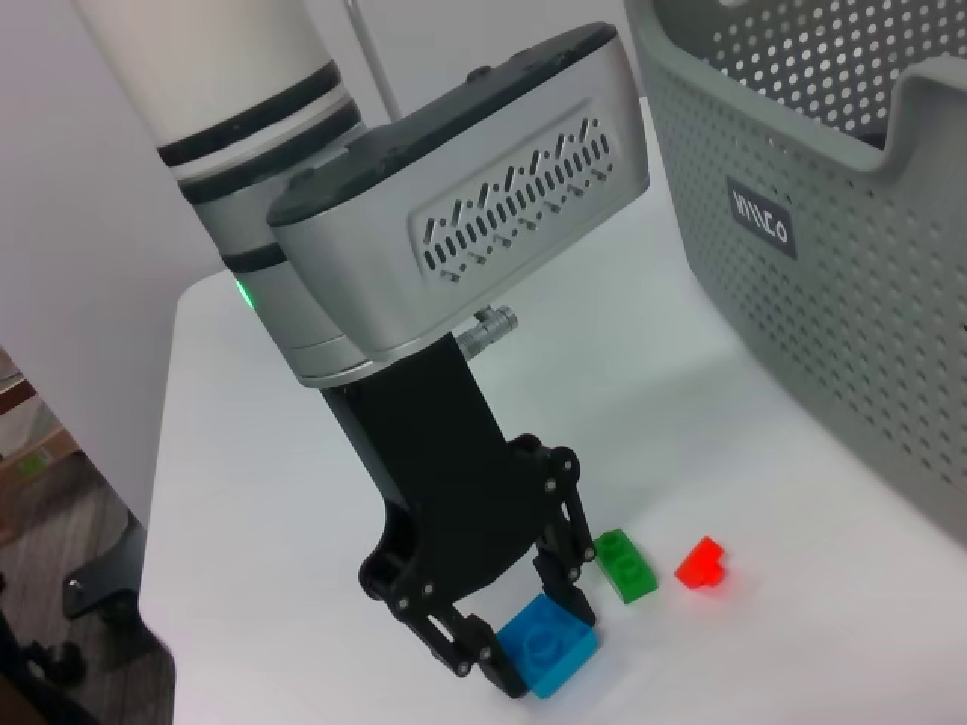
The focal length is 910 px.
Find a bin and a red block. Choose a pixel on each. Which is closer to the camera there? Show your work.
Bin: at (846, 289), depth ≈ 32.8 cm
Red block: at (703, 564), depth ≈ 36.2 cm
Comparison: 32.8 < 36.2
Closer: bin
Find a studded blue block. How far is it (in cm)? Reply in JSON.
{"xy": [547, 648], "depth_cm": 35.7}
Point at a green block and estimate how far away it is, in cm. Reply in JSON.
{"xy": [627, 567], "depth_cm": 37.6}
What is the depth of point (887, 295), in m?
0.304
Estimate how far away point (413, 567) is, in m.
0.306
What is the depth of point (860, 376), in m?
0.349
